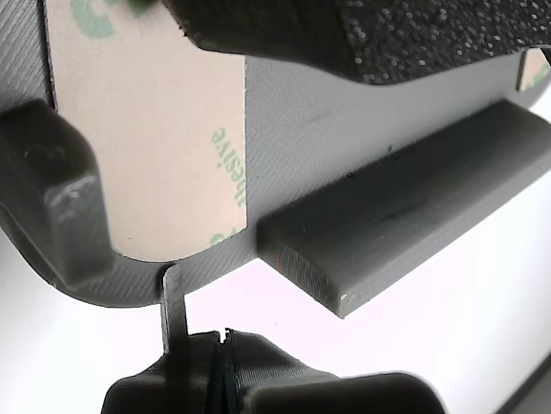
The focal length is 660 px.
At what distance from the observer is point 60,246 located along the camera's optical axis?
6.2 cm

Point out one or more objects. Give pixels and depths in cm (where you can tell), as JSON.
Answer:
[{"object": "tan protective film", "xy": [173, 144]}, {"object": "long rib", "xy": [417, 207], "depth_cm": 12.3}, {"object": "raised block", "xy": [48, 187], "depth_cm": 5.9}]

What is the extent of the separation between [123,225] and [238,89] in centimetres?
2.6

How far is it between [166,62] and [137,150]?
0.013 m

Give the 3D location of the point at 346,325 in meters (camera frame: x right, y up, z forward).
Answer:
(0.030, -0.050, 0.274)

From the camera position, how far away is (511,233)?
370 mm

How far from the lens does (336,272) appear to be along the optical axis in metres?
0.107

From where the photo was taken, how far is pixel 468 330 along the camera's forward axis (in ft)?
1.302

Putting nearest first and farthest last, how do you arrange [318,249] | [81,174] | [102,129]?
1. [81,174]
2. [102,129]
3. [318,249]

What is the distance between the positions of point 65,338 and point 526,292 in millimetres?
382

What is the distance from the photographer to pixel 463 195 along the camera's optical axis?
0.422 feet

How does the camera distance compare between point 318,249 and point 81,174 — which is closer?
point 81,174

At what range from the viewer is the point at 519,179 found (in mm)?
141

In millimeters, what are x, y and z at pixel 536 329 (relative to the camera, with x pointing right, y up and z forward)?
(237, -110, 548)

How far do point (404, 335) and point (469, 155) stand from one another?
0.201 meters

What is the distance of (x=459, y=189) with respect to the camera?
0.130 meters

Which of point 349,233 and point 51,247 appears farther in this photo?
point 349,233

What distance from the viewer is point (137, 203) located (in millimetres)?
93
